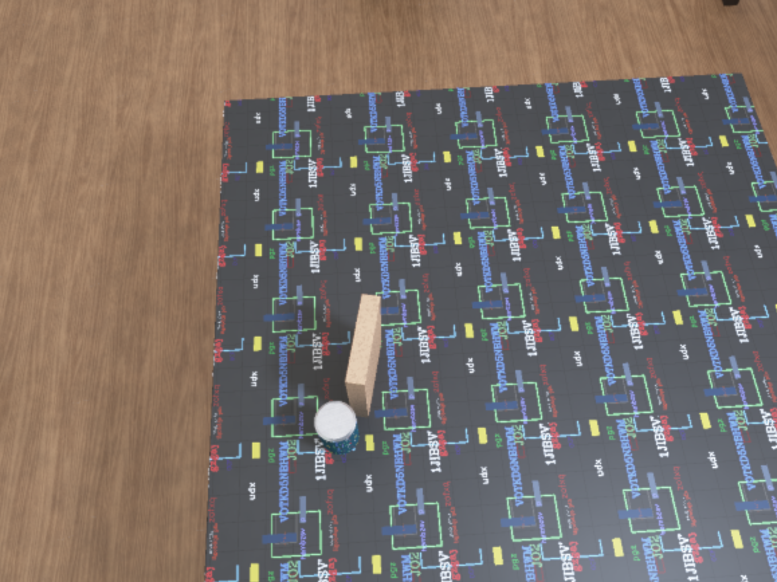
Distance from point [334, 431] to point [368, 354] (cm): 14.0
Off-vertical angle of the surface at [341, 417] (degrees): 90
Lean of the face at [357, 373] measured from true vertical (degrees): 89
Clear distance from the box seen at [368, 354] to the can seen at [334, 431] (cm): 1.0
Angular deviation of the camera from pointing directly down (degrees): 25
